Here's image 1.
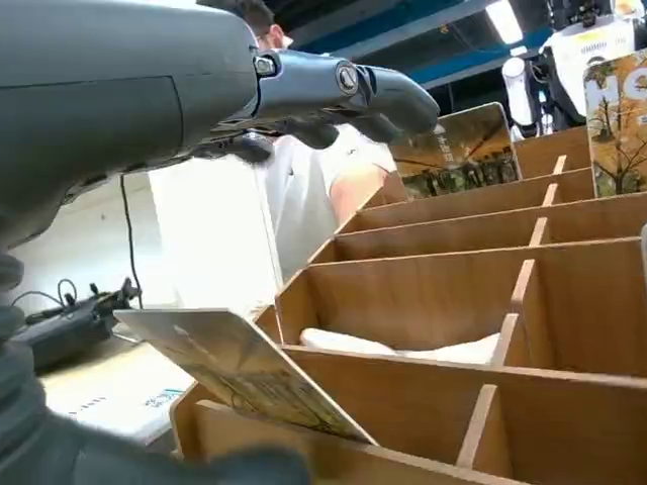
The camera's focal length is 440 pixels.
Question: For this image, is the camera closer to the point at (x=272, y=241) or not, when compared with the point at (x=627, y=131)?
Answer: No

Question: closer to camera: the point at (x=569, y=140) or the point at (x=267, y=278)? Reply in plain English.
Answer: Closer: the point at (x=569, y=140)

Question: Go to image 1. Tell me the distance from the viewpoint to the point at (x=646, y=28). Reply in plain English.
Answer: The depth is 1704 millimeters.

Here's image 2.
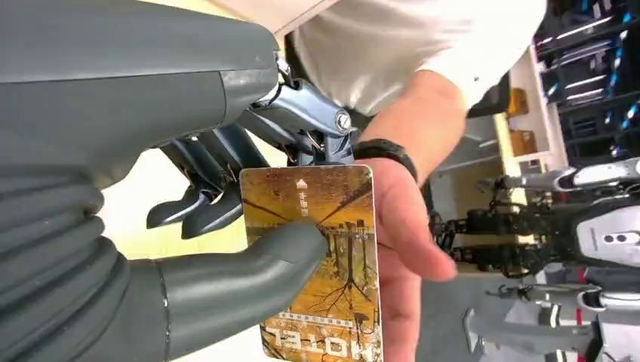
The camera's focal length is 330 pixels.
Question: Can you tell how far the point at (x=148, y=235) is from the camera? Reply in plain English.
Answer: The depth is 359 millimeters.

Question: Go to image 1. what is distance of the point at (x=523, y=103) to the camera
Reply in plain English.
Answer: 1871 millimeters or so.

